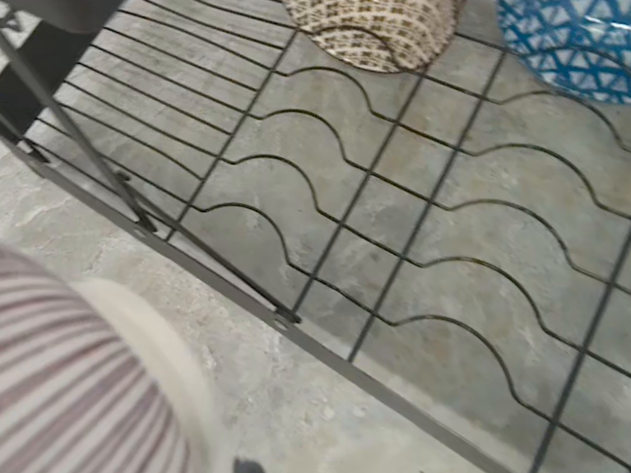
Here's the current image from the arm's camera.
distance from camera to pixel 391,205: 35.4cm.
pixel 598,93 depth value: 36.3cm.
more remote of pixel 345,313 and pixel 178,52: Pixel 178,52.
